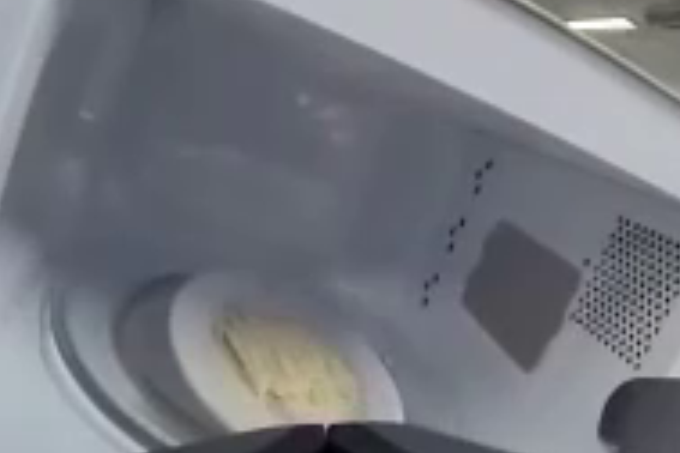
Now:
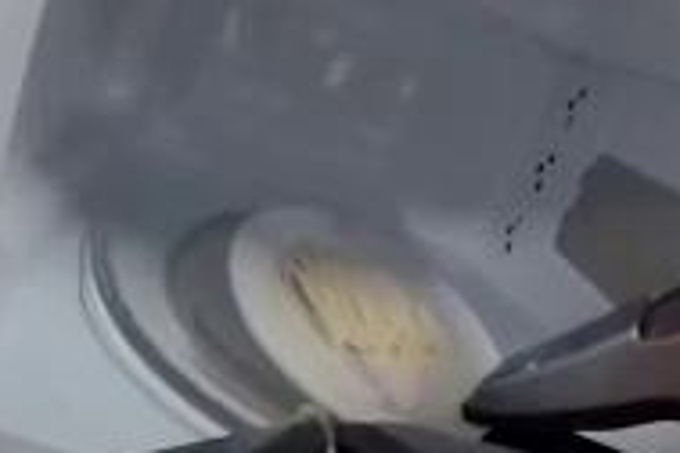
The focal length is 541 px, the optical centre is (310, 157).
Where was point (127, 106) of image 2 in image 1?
[80, 179]
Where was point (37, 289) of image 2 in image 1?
[7, 346]
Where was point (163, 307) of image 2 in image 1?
[112, 361]
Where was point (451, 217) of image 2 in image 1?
[372, 275]
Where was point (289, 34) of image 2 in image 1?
[225, 115]
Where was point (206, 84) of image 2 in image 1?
[151, 159]
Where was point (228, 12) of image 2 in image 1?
[171, 96]
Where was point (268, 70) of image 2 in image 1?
[206, 147]
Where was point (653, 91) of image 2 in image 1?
[541, 167]
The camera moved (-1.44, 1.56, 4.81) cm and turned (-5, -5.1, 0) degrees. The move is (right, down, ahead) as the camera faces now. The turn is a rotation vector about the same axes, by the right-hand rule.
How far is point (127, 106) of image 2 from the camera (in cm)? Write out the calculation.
Match in image 1: (80, 179)
Lens distortion: too large to triangulate
Depth ≈ 32.7 cm
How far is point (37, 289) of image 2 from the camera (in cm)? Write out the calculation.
Match in image 1: (7, 346)
Lens distortion: too large to triangulate
Depth ≈ 18.0 cm
